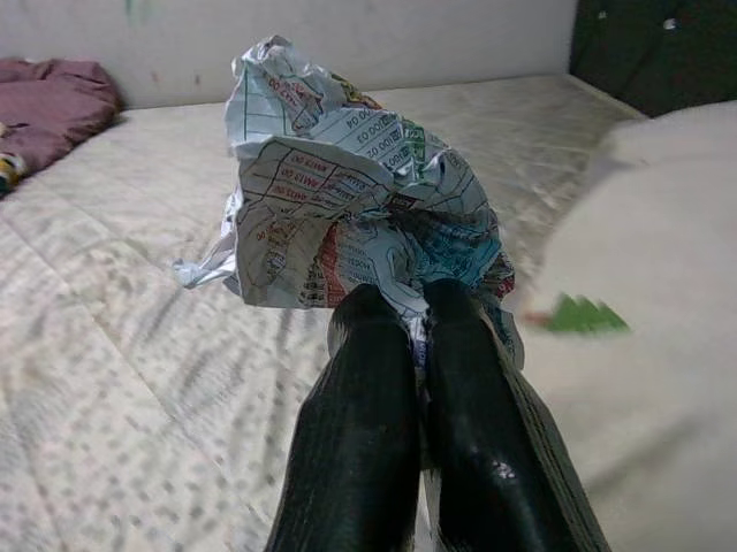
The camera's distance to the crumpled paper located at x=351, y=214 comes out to 104 mm.
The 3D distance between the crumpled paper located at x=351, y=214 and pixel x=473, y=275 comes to 34 mm.
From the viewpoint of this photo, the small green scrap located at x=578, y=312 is 264 mm away.
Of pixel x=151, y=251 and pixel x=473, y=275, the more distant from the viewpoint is pixel x=151, y=251.
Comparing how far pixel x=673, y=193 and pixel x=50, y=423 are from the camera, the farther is pixel x=50, y=423.
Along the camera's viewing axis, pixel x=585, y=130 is 860 mm out.
